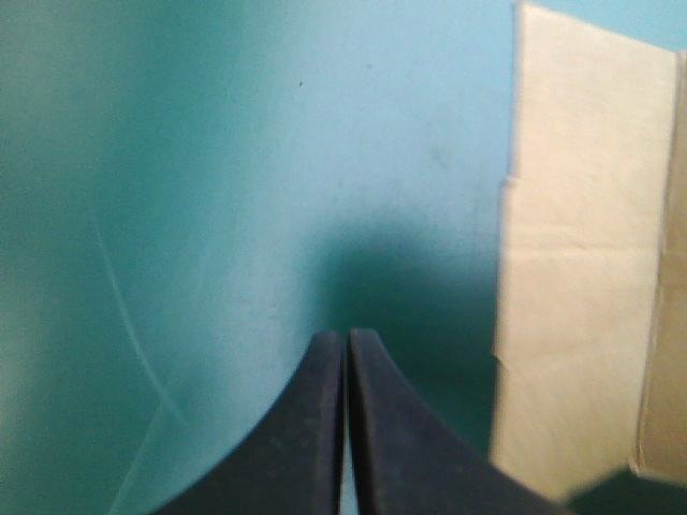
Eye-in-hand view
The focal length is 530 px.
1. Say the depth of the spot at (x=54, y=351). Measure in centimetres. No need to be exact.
about 25 cm
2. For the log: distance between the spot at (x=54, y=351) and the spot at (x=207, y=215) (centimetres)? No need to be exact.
about 10 cm
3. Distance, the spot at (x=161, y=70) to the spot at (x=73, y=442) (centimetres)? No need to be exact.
about 20 cm
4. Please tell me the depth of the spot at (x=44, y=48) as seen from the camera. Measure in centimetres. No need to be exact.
about 29 cm
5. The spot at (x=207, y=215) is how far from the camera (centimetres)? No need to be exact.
about 29 cm
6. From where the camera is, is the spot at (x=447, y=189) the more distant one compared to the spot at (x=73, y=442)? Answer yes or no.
yes
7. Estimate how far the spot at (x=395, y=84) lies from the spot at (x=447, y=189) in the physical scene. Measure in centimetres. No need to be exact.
about 8 cm
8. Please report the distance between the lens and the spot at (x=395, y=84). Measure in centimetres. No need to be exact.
about 35 cm
